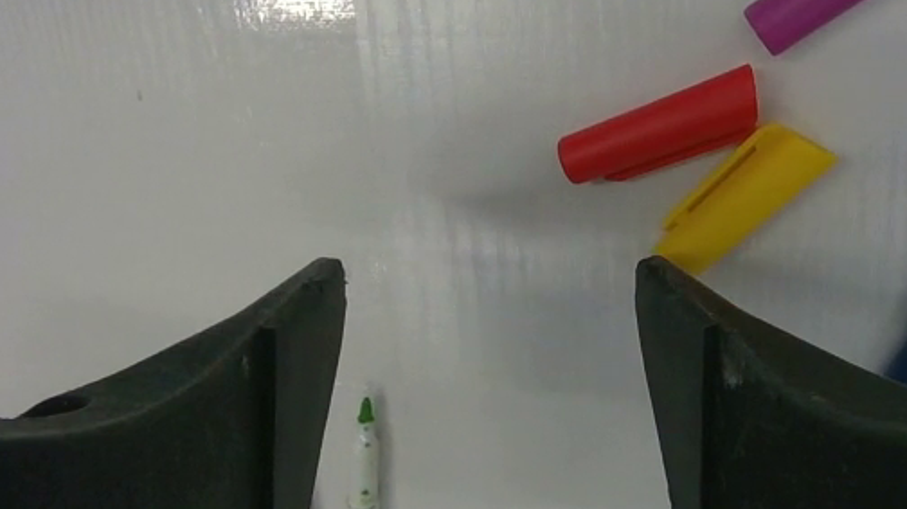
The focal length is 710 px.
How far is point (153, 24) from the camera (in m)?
0.176
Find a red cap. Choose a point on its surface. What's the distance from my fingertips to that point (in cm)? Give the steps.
Where the fingertips would meet: at (488, 273), depth ~ 15.0 cm
Red cap: at (711, 116), depth ~ 13.8 cm
Forward = object depth - fingertip depth = 13.8 - 15.0 = -1.2 cm
Right of the fingertips ~ 4.4 cm
Down from the fingertips ~ -3.2 cm
Total distance = sqrt(forward**2 + right**2 + down**2) = sqrt((-1.2)**2 + 4.4**2 + (-3.2)**2) = 5.6 cm
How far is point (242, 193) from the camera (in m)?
0.185
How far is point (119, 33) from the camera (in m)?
0.180
